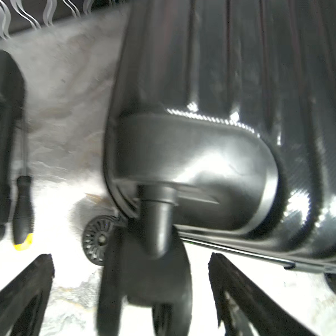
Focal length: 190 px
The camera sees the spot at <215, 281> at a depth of 3.9 inches.
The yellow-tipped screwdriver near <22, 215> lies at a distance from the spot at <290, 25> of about 12.0 inches.
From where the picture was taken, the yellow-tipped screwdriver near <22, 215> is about 8.2 inches away.
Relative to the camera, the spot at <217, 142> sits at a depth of 3.8 inches.
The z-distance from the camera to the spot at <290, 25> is 5.2 inches.
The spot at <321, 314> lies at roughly 13.1 inches from the camera.
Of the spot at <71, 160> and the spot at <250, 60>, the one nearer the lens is the spot at <250, 60>.
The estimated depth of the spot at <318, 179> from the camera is 4.4 inches.
